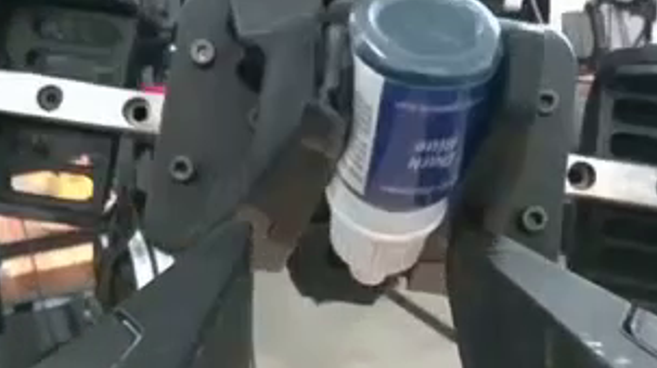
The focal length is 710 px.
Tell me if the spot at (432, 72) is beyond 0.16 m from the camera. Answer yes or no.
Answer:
no
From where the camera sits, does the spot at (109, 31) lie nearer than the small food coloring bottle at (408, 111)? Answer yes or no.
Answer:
no
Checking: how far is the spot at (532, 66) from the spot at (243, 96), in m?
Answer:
0.065 m
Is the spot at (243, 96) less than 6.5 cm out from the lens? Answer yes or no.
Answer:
no
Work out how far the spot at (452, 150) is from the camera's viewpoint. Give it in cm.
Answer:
9.4 cm
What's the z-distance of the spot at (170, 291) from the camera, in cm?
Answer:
8.1 cm
